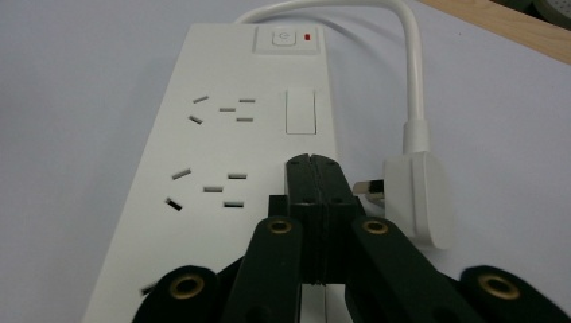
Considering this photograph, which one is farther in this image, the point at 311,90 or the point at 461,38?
the point at 461,38

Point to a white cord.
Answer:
[412, 66]

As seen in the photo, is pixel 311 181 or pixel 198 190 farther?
pixel 198 190

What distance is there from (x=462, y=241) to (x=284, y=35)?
14.3 cm

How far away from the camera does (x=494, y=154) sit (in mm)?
158

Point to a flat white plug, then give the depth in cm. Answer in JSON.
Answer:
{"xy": [416, 195], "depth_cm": 10.4}

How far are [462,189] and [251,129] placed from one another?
109 millimetres

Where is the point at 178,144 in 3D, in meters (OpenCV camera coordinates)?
(-0.048, -0.007, 0.131)

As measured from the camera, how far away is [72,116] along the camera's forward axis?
175 mm

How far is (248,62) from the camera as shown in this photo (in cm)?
16.3

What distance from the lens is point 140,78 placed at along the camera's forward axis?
193mm

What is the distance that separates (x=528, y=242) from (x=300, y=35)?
156mm

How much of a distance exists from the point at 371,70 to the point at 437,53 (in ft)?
0.178

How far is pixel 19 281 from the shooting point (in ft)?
0.396

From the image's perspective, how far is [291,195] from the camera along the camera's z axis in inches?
3.05

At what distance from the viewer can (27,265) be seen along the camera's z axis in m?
0.125

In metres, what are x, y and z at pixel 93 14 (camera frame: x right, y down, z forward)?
(-0.158, -0.121, 0.239)

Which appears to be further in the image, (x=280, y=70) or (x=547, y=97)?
(x=547, y=97)

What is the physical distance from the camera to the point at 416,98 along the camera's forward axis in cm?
12.9
